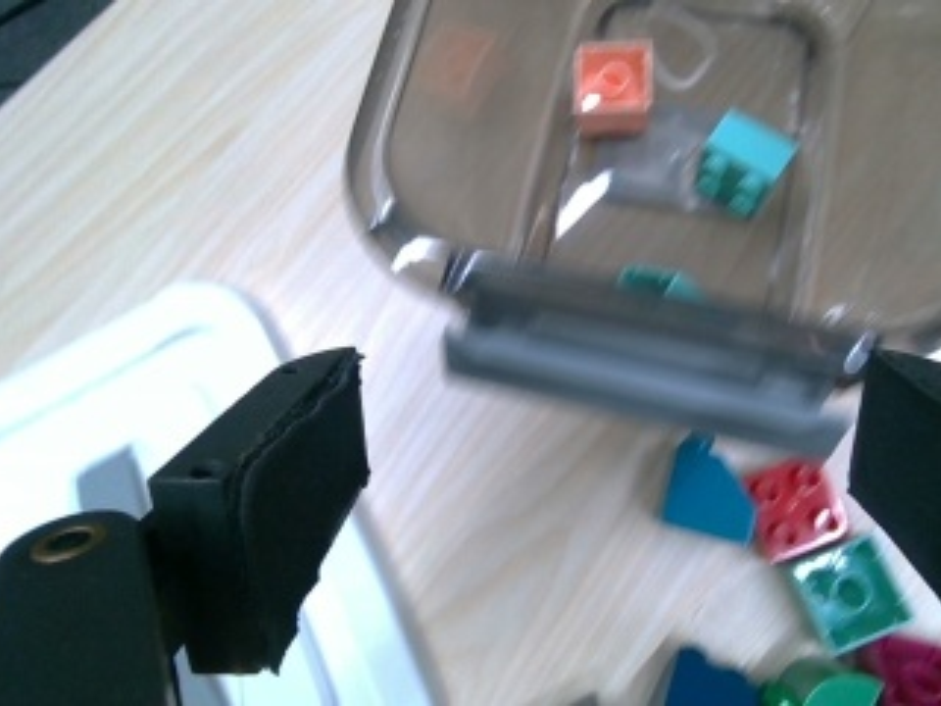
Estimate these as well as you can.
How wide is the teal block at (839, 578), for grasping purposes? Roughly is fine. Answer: About 3 centimetres across.
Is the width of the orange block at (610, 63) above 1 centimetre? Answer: Yes
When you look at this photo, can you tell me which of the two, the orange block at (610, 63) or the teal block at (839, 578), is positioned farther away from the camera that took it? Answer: That would be the orange block.
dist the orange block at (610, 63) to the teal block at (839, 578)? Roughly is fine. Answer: About 23 centimetres, straight-line.
